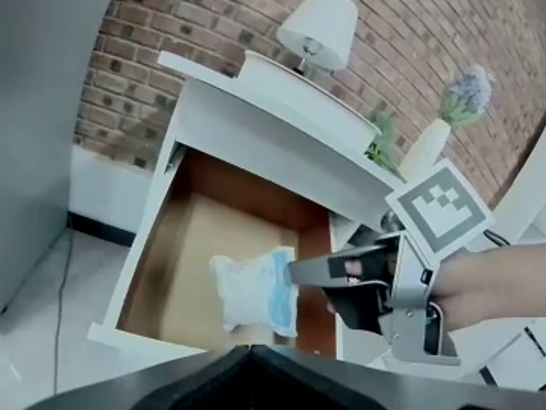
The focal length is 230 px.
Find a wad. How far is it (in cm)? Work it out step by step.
Location: (252, 292)
Opposite edges: (219, 297), (298, 291)
Size in pixels = √((298 − 219)² + (297 − 291)²) = 79 px
Actual size ≈ 9.3 cm
Distance from the camera = focal length × actual size / size in pixels = 230 × 9.3 / 79 = 27.1 cm
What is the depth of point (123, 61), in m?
0.587
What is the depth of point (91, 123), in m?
0.686
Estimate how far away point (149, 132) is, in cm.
73.9
